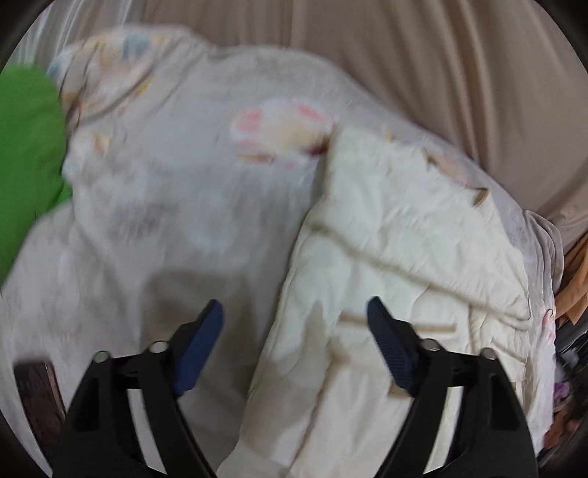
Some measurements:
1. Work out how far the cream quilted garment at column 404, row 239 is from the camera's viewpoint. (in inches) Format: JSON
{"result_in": 9.3}
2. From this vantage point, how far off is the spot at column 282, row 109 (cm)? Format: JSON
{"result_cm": 35.0}
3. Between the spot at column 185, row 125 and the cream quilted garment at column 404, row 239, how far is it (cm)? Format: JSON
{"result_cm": 34.5}
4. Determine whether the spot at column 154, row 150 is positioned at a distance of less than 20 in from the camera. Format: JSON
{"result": true}
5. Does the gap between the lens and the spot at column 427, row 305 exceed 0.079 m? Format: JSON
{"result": true}
